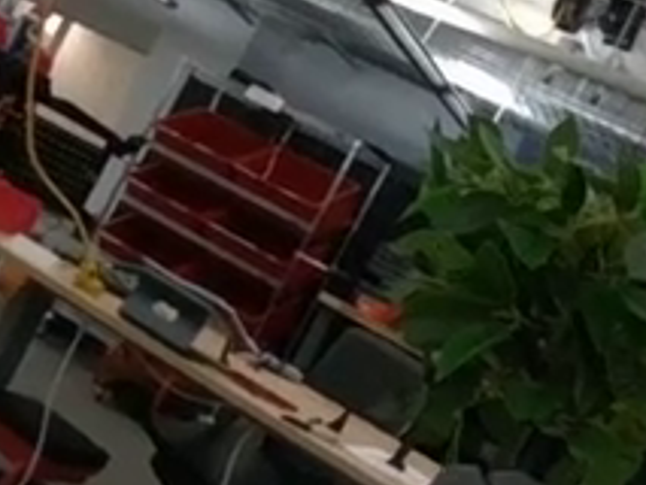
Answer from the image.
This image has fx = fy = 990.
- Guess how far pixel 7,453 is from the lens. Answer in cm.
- 304.5 centimetres, roughly.
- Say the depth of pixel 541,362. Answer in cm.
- I'd estimate 48.9 centimetres.
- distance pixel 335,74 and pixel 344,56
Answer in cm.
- My estimate is 11.7 centimetres.
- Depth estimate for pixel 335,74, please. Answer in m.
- It's about 5.725 metres away.
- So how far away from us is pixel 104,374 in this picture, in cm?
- Around 414.6 centimetres.
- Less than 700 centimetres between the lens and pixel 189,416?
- yes
